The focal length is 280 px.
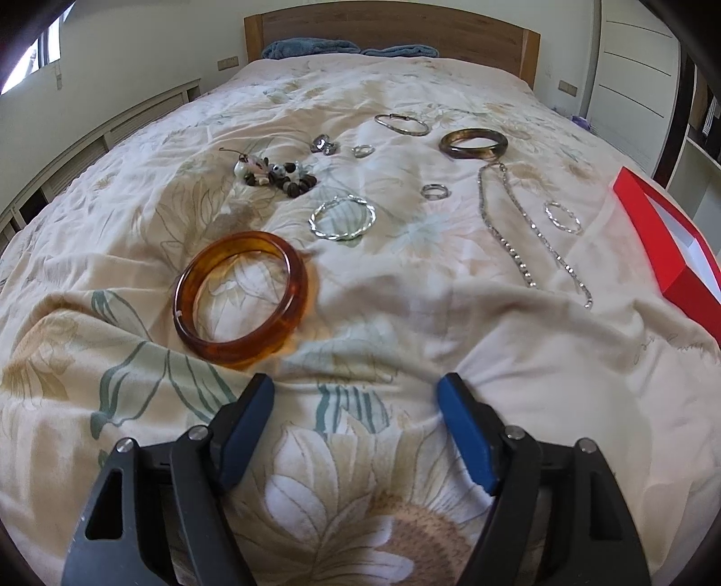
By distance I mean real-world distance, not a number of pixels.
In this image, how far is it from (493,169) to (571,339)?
177mm

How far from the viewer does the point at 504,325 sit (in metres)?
0.11

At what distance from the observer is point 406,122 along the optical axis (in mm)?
301

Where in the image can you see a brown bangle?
[473,143]

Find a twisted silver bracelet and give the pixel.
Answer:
[342, 217]

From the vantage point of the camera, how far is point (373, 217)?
0.531 ft

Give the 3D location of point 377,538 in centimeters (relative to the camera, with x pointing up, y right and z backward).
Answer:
(-7.9, 0.7, -6.8)

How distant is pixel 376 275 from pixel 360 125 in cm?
25.3

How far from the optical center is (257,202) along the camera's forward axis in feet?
0.59

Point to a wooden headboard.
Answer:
(392, 32)

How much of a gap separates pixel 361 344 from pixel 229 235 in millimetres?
112

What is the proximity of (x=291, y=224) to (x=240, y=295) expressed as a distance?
0.06m

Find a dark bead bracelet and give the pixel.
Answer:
(275, 173)

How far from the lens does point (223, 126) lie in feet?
0.90

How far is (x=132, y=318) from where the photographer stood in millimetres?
104

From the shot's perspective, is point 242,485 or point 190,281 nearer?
point 242,485

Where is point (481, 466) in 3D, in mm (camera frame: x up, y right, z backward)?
(-49, 38, -67)

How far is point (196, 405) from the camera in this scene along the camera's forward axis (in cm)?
9.2

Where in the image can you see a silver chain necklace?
(539, 236)

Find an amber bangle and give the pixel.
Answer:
[240,297]

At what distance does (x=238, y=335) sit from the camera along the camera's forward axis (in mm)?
120

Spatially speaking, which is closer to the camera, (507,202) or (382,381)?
(382,381)
